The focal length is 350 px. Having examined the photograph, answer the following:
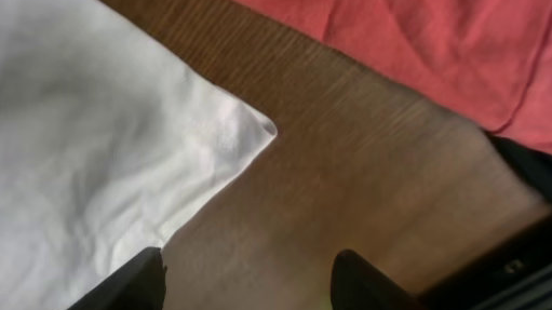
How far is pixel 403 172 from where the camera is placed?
0.625ft

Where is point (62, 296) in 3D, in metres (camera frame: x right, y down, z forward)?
(-0.139, 0.092, 0.220)

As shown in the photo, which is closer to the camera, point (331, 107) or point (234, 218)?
point (331, 107)

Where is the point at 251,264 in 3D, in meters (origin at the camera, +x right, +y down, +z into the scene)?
(-0.016, 0.068, 0.222)

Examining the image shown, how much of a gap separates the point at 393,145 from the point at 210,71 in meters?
0.10

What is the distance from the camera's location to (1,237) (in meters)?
0.18

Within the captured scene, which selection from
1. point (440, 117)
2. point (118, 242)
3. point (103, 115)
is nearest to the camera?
point (103, 115)

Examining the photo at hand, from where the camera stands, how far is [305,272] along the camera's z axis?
9.13 inches

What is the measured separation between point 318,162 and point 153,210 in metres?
0.09

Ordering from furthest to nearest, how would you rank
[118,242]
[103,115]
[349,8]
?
[118,242] > [103,115] > [349,8]

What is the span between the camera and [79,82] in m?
0.14

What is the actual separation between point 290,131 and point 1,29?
12.5cm

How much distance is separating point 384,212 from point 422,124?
2.29 inches

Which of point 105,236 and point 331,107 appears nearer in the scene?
point 331,107

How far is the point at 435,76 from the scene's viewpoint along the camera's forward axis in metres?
0.14

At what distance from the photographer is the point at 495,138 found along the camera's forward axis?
7.07 inches

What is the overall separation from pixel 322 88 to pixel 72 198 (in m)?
0.14

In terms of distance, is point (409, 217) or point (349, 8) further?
point (409, 217)

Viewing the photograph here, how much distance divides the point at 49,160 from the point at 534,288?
28.8 centimetres

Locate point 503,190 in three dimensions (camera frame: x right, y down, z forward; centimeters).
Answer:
(12.7, 2.0, 20.6)

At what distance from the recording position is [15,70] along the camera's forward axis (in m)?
0.13

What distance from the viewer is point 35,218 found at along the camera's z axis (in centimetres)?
17.9

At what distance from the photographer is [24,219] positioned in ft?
0.59
